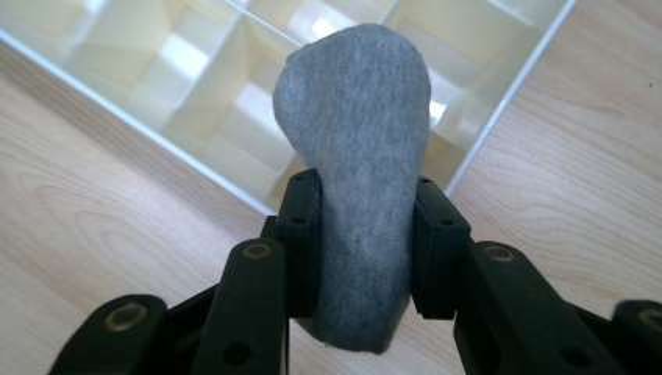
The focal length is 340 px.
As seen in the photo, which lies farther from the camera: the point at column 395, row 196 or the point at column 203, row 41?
point at column 203, row 41
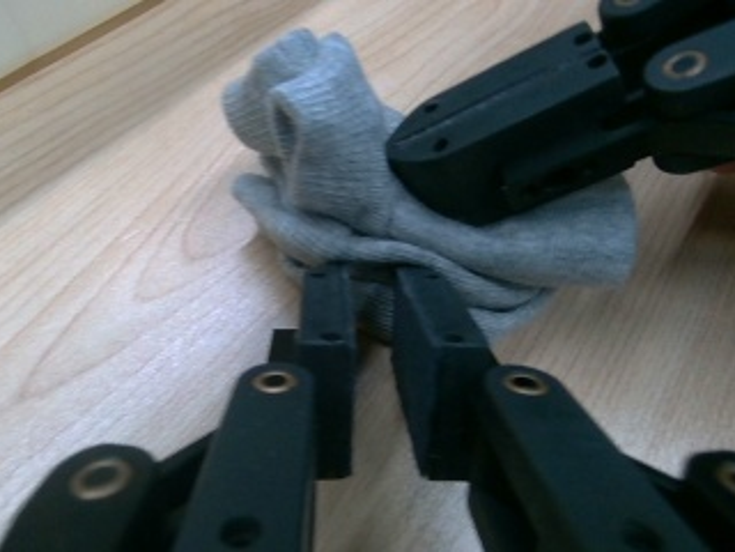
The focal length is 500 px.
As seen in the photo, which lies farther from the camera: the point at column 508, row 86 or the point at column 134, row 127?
point at column 134, row 127
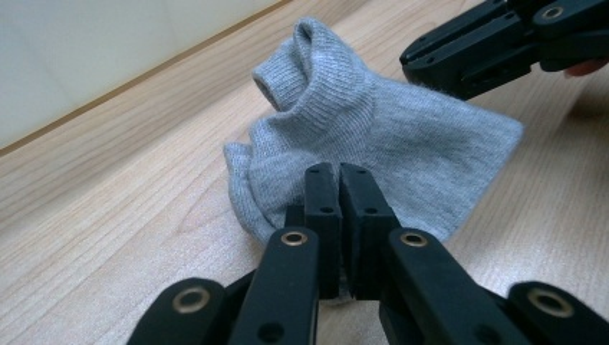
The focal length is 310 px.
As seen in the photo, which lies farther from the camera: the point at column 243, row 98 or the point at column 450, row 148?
point at column 243, row 98
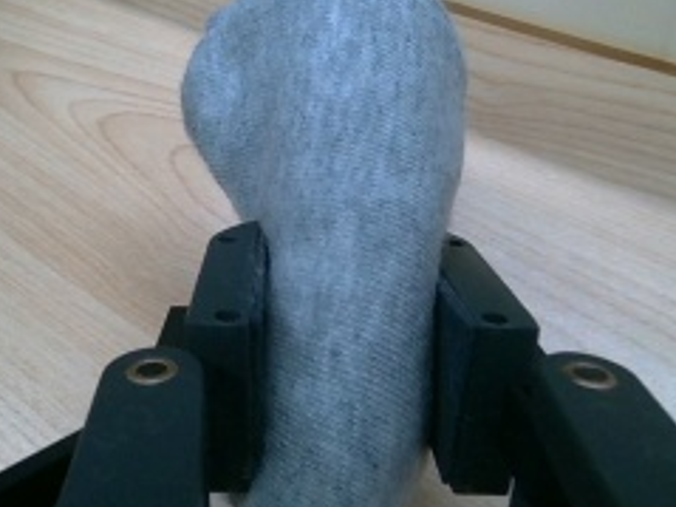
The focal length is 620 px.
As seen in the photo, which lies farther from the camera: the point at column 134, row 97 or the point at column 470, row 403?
point at column 134, row 97
